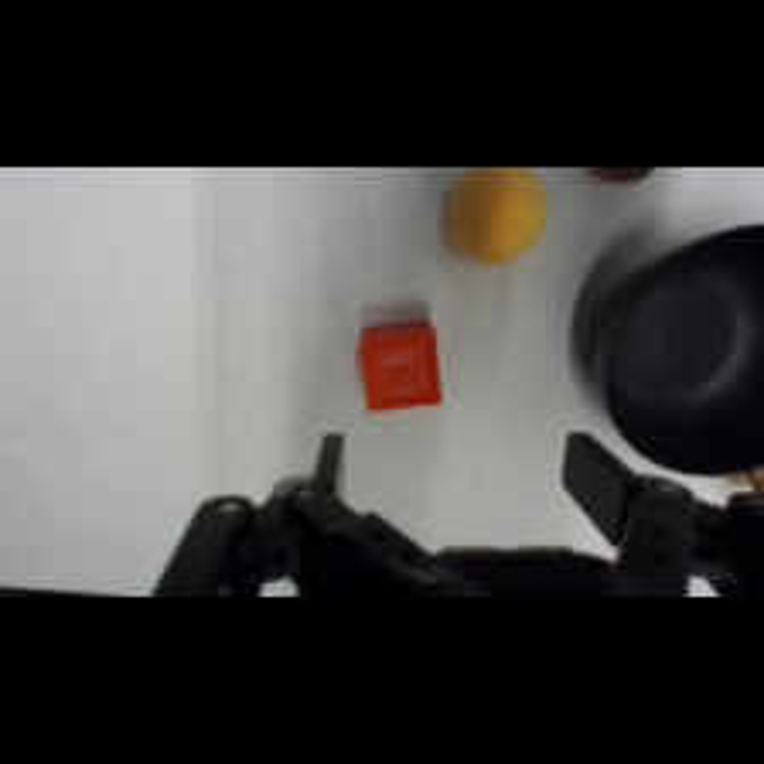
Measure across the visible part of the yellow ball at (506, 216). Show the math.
True size: about 6.4 cm
Endpoints: (445, 216), (544, 216)
Apparent size = 544 - 445 = 99 px
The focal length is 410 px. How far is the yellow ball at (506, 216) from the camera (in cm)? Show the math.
Distance = focal length * true size / apparent size = 410 * 6.4 / 99 = 26.5 cm
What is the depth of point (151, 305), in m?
0.34
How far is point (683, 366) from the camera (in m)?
0.34
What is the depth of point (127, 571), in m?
0.42
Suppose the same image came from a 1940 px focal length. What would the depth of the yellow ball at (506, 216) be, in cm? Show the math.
Distance = focal length * true size / apparent size = 1940 * 6.4 / 99 = 125.4 cm
